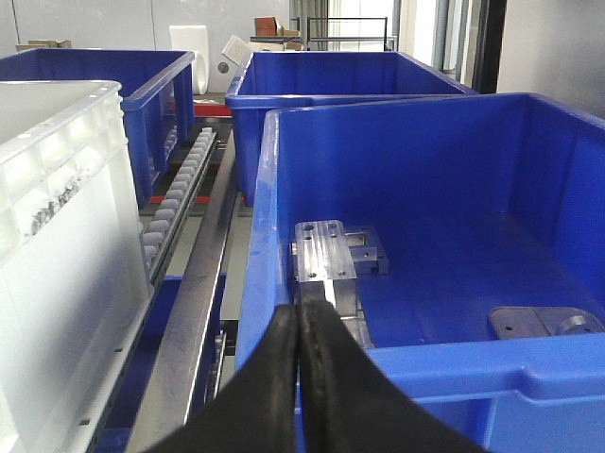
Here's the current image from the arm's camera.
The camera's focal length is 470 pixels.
The camera is separated from the blue bin at 425,283 by 50.2 cm.
In this image, the depth of point 394,197 is roughly 63.5 cm.
From the look of it, point 457,117 is 59.6 cm from the camera.
Point 572,299 appears at a camera distance of 46.3 cm.
The distance between the camera and point 51,219 comes out to 29.7 cm.
Comparing point 333,192 with point 69,201, the object at greater depth is point 333,192.
Along the camera's viewing axis, point 79,110 is 32.2 cm out.
The Euclidean distance from point 457,117 to the blue bin at 425,283 measures 22.9 cm.
